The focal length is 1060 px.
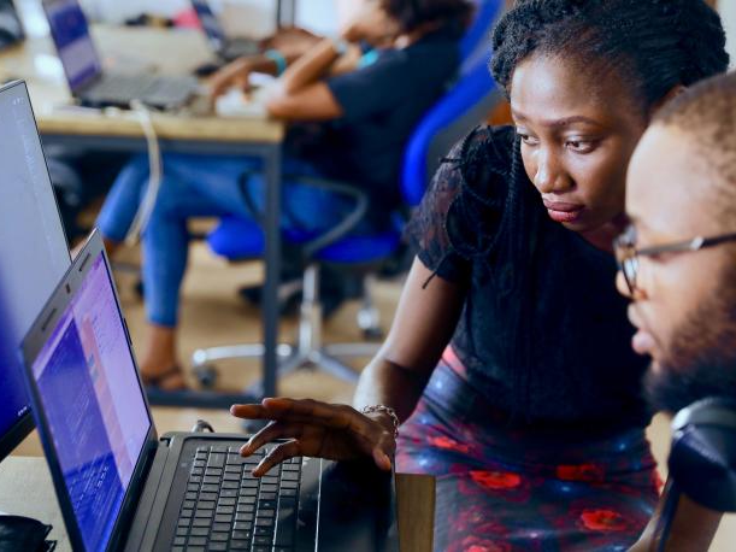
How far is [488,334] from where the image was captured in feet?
4.62

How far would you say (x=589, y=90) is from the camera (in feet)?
3.76

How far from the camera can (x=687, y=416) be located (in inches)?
33.2

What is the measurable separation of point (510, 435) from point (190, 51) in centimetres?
220

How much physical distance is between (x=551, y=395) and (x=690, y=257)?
61 cm

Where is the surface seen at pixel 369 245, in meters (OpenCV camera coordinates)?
(0.00, -0.07, 2.52)

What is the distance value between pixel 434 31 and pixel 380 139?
276mm

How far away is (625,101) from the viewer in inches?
45.4

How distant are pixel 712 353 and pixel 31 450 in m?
0.68

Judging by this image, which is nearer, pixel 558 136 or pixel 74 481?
pixel 74 481

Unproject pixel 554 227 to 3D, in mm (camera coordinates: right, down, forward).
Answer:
(235, -61, 1345)

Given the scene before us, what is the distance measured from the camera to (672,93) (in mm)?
1169

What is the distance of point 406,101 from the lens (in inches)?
97.3

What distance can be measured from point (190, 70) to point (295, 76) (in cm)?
66

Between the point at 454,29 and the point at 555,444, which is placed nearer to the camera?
the point at 555,444

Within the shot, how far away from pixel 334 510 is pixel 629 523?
43 cm

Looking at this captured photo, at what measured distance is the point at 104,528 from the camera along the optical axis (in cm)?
90

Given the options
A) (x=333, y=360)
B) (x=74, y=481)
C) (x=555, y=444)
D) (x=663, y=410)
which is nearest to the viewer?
(x=74, y=481)

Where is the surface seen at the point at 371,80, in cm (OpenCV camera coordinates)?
(1, -45, 242)

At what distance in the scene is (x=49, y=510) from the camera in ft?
3.46

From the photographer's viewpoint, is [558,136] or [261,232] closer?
[558,136]

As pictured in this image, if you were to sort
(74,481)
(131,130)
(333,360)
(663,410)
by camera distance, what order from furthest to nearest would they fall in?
1. (333,360)
2. (131,130)
3. (663,410)
4. (74,481)

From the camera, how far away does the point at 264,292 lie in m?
2.47
